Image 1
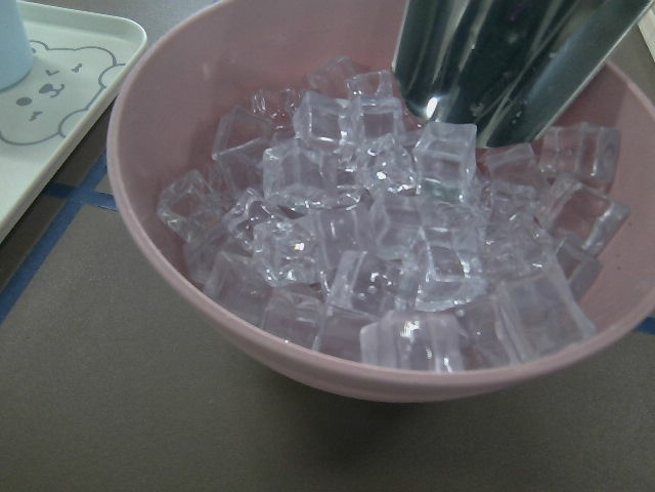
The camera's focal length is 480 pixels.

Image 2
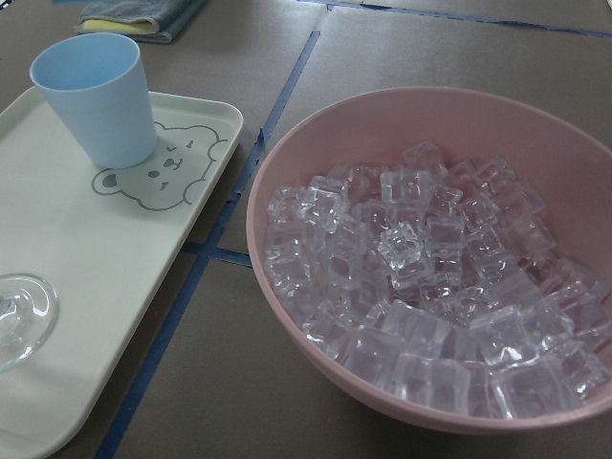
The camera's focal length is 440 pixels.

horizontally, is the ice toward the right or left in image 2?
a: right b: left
a: right
